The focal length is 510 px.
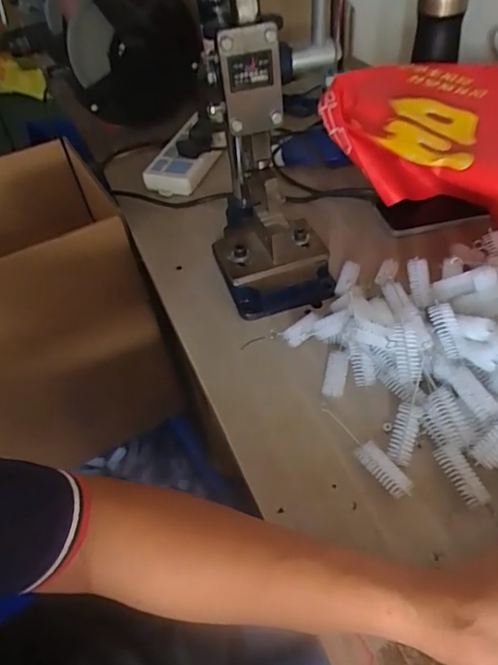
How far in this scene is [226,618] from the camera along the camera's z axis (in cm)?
35.3

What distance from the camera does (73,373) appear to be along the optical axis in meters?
0.80

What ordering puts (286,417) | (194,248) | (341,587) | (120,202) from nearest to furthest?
(341,587)
(286,417)
(194,248)
(120,202)

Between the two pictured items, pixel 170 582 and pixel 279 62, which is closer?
pixel 170 582

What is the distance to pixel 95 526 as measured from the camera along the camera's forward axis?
0.36 meters

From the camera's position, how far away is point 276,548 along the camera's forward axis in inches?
13.62

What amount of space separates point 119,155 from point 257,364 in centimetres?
54.2

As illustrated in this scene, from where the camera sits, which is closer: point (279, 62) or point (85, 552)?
point (85, 552)

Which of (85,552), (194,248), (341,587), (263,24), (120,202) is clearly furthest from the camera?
(120,202)

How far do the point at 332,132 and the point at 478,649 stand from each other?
1.828 feet

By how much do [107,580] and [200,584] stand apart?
65 mm

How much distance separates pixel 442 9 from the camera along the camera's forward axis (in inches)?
28.71

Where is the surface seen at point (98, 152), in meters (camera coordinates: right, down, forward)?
(-0.265, -0.317, 0.910)

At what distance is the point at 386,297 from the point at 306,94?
0.59 m

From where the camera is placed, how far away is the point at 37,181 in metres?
0.88

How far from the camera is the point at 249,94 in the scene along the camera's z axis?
45.6cm

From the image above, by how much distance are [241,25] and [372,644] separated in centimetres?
48.0

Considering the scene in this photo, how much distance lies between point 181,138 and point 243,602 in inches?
27.94

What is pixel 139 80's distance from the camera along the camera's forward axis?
34.79 inches

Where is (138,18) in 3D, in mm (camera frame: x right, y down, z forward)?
(-178, -510, 831)

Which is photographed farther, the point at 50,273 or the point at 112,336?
the point at 112,336

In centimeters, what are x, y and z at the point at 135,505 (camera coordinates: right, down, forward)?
(-8.0, 12.2, 36.6)

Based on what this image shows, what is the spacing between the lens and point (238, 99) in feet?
1.49
